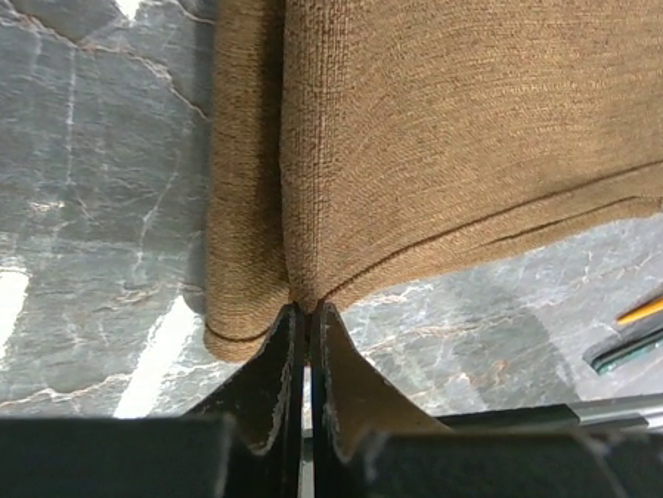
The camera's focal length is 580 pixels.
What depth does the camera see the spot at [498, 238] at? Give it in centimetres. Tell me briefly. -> 21.3cm.
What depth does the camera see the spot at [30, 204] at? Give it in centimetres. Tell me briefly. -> 12.1cm.
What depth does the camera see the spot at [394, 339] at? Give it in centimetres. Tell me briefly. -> 23.7cm.
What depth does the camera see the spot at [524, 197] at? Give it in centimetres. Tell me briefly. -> 20.5cm.
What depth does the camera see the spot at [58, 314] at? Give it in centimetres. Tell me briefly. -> 14.3cm.
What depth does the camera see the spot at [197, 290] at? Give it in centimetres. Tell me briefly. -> 16.3cm.
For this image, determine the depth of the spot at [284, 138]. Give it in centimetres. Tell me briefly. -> Around 12.9cm.
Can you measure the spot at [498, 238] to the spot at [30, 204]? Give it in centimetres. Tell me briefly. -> Looks like 15.5cm.
